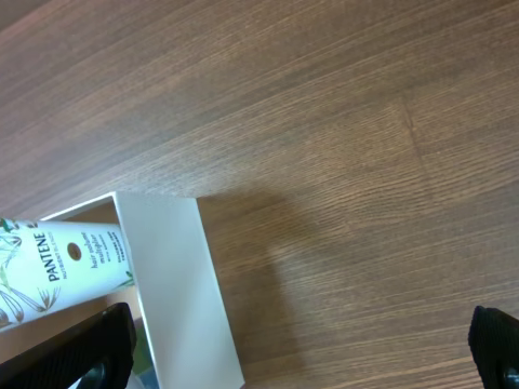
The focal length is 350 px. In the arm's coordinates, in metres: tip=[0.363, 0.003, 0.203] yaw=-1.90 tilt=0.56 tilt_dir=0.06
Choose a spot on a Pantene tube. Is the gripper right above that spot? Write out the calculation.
Pantene tube: pixel (47, 265)
Where the gripper would land: (370, 253)
Offset right in the picture: about -0.179 m
Offset up in the picture: about 0.001 m
Picture right, in the arm's axes = (cos(yaw), sin(yaw)) = (cos(-1.90), sin(-1.90)) = (-0.323, -0.946)
Picture up, in the arm's axes = (-sin(yaw), cos(yaw)) = (0.946, -0.323)
Move = offset right * picture right + offset up * picture up = -0.179 * (-0.323, -0.946) + 0.001 * (0.946, -0.323) = (0.059, 0.169) m
New position = tip + move = (0.363, 0.003) + (0.059, 0.169) = (0.422, 0.172) m
Distance to move = sqrt(0.059^2 + 0.169^2) = 0.179 m
Lined up (within 0.02 m)? 0.179 >= 0.02, so no
